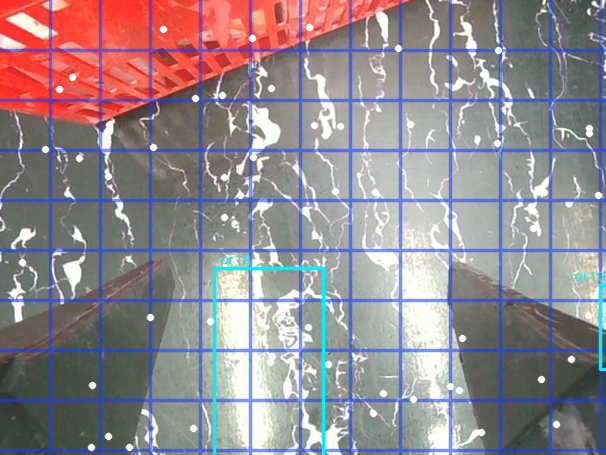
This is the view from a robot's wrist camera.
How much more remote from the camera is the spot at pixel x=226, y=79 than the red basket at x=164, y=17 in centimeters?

14.5

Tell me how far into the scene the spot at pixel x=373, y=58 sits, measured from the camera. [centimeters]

38.5

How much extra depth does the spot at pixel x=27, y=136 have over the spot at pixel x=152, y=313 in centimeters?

25.1

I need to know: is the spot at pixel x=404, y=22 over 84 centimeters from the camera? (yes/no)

no

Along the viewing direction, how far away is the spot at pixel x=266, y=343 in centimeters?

38.4

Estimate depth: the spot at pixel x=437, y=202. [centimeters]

38.4

